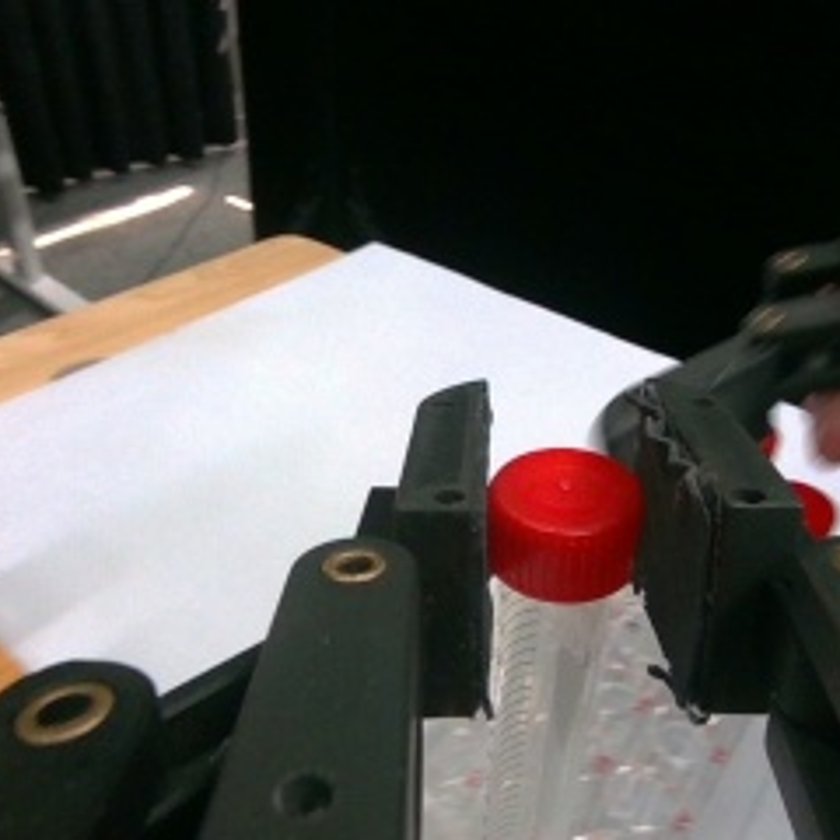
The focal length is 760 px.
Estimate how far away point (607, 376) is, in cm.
49.8
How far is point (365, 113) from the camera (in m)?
1.447
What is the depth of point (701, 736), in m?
0.221
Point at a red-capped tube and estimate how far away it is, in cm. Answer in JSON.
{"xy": [558, 579], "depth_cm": 8.8}
